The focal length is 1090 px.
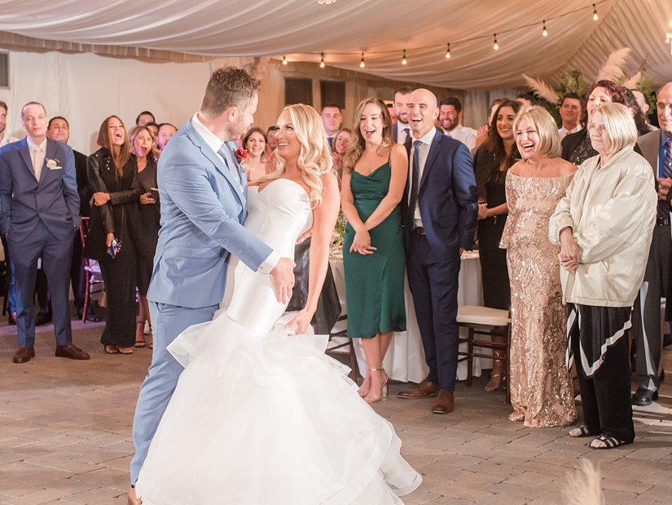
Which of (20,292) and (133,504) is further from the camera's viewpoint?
(20,292)

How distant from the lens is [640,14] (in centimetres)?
1452

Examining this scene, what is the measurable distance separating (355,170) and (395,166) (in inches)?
11.3

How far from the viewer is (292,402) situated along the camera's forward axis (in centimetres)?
389

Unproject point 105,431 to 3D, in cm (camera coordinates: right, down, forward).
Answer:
(-115, 89, 545)

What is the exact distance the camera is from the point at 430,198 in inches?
234

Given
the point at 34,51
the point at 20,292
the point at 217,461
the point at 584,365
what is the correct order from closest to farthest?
the point at 217,461 → the point at 584,365 → the point at 20,292 → the point at 34,51

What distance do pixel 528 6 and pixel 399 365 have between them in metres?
7.77

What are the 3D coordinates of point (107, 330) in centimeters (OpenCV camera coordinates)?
(-163, 56, 782)

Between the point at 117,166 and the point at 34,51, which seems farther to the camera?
the point at 34,51

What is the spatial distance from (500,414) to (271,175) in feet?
6.94

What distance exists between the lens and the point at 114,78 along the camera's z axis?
476 inches

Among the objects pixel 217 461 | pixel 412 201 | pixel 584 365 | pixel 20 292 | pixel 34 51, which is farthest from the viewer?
pixel 34 51

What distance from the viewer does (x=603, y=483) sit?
4.47 meters

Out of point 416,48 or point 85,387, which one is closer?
point 85,387

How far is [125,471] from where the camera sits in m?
4.71

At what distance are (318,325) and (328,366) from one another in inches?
110

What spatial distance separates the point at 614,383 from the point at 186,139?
7.89 ft

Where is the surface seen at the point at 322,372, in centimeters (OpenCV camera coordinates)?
(-5, 45, 409)

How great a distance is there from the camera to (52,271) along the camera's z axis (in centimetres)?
756

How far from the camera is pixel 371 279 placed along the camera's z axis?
6.10 metres

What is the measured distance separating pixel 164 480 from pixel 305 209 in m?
1.16

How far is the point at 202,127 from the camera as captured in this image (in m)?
4.00
